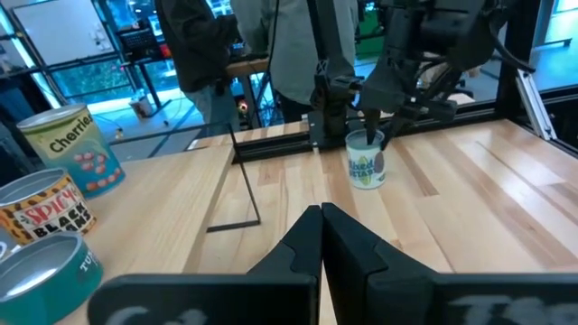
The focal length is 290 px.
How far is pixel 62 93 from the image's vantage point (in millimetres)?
3762

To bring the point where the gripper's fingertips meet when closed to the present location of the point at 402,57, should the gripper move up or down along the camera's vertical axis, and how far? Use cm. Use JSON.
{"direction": "up", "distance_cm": 15.8}

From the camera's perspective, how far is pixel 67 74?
144.54 inches

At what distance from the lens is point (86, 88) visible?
3744 mm

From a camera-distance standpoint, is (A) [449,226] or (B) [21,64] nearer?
(A) [449,226]

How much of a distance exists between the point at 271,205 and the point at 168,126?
10.758 ft

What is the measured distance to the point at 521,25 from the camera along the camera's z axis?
1.752 feet

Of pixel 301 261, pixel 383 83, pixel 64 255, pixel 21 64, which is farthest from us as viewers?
pixel 21 64

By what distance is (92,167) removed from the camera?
0.33 meters

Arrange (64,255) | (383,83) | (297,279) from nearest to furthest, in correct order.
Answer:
(297,279)
(64,255)
(383,83)

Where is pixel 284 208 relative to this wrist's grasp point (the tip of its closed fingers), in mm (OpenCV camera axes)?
(-23, 55, 389)

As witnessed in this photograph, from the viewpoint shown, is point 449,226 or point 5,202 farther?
point 449,226

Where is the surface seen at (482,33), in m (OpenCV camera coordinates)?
(0.204, -0.140, 0.309)

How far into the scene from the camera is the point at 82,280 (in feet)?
0.69

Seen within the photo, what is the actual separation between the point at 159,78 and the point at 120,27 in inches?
27.94

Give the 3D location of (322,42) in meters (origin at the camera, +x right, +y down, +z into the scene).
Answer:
(0.060, -0.237, 0.563)

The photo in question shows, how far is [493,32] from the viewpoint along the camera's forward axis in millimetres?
313

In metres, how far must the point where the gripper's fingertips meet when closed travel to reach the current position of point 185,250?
0.17

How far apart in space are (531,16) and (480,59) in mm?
337

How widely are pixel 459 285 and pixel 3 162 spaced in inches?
137.05

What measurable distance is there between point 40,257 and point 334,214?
0.802ft

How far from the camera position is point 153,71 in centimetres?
364.9

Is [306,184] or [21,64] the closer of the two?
[306,184]

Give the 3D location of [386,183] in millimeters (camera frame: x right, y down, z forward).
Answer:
(165, 32, 507)

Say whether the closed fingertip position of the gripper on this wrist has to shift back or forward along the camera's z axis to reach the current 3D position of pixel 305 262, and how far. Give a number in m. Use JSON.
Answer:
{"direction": "back", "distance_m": 0.047}

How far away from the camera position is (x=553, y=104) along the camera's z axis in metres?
0.60

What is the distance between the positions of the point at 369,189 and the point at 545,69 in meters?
3.61
